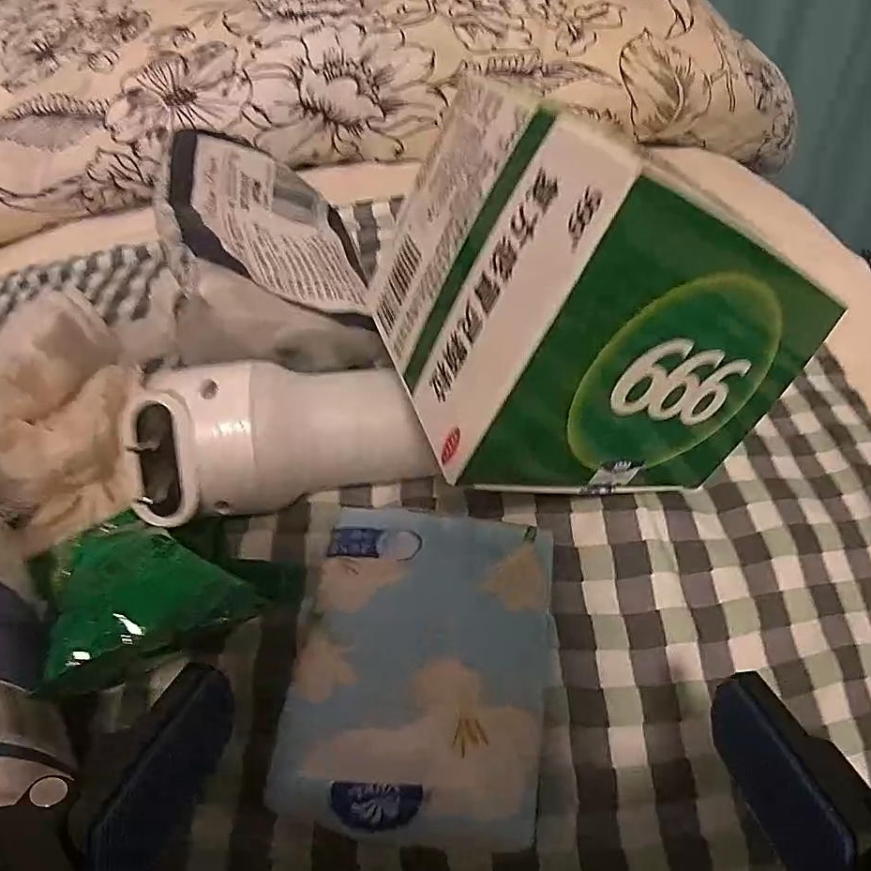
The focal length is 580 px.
If the light blue tissue pack were pushed sideways until it fit snugly against the green packet near (134, 592), which way would it travel in the photo, right or left?
Options: left | right
left

A point one quarter of the way from the light blue tissue pack toward the green packet near (134, 592) lies on which side of the light blue tissue pack, right or left?
Options: right | left
left

